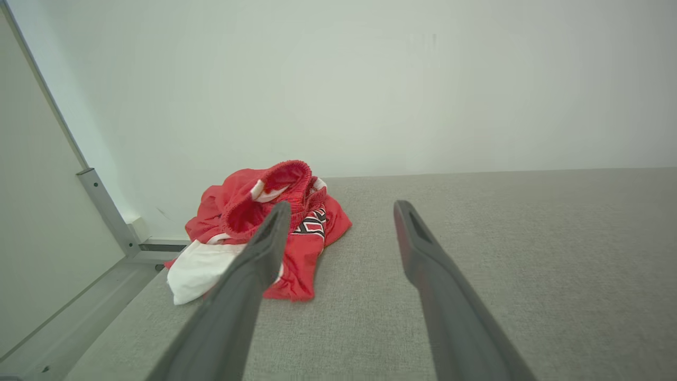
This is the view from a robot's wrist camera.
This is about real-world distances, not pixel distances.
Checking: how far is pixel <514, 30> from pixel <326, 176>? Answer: 21.1 in
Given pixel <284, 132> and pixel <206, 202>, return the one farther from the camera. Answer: Pixel <284, 132>
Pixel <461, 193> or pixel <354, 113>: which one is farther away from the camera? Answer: Pixel <354, 113>
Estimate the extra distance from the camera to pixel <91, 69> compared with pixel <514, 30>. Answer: 7.0 in
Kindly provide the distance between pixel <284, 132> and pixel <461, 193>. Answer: 19.0 in
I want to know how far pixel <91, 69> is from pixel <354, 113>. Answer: 30.2 in
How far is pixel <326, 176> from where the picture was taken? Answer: 28.8 in
